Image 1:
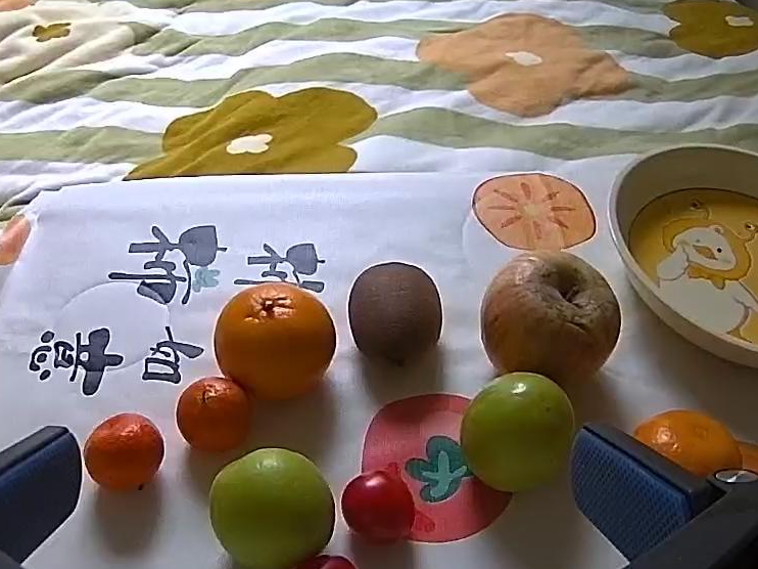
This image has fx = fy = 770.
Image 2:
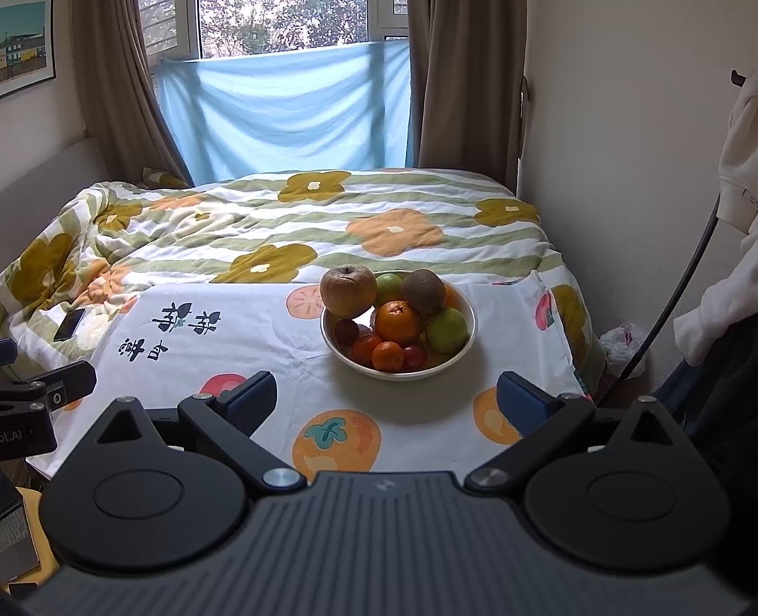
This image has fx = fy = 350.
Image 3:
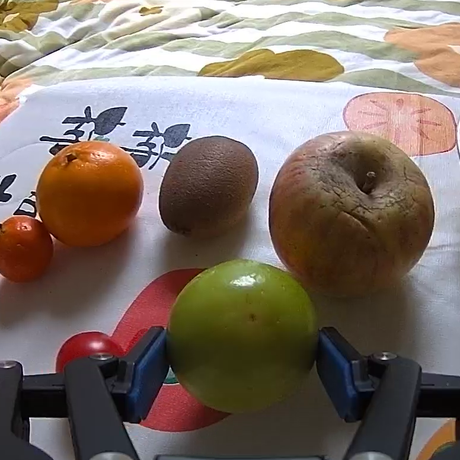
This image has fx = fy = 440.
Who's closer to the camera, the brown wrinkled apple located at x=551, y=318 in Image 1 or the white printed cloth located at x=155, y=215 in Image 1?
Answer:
The brown wrinkled apple, I think.
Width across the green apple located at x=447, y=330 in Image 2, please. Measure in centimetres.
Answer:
Somewhere near 5.2 cm.
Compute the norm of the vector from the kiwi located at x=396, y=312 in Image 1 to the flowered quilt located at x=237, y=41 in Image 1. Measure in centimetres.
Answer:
Just about 78.1 cm.
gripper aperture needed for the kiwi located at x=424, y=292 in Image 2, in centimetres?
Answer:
That'd be about 5.9 cm.
